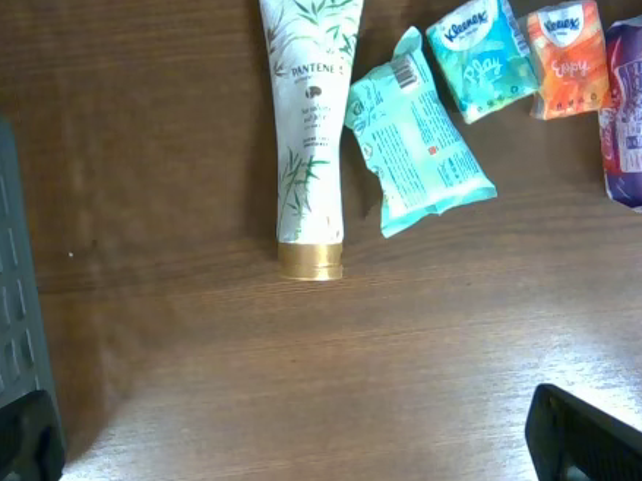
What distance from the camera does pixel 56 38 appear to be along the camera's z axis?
0.345m

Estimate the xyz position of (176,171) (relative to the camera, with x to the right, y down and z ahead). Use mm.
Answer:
(-112, -53, 363)

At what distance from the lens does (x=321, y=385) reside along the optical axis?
39.4 cm

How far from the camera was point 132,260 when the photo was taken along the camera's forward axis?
0.371 m

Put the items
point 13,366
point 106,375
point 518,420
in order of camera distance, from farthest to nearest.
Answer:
point 518,420 → point 106,375 → point 13,366

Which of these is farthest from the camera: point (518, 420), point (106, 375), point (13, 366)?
point (518, 420)

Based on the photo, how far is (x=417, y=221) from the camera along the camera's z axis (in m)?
0.379

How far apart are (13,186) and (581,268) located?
447 mm

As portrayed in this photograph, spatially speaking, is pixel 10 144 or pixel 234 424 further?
pixel 234 424

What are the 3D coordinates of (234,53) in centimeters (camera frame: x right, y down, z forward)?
(-6.5, -14.0, 35.4)

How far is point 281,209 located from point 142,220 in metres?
0.117

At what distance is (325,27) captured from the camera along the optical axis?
12.85 inches

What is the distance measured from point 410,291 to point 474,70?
0.559 feet

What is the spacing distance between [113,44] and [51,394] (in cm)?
28.0

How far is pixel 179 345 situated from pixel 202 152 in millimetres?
157

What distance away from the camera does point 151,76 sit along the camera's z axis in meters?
0.352

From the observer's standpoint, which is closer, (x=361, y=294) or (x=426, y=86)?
(x=426, y=86)

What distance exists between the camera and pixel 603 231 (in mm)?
389

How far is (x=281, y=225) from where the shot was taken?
334 millimetres

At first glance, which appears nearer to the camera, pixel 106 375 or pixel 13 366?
pixel 13 366

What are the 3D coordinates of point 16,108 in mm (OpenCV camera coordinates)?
(-232, -101, 350)

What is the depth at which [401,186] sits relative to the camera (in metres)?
0.336

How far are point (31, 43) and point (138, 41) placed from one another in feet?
0.264
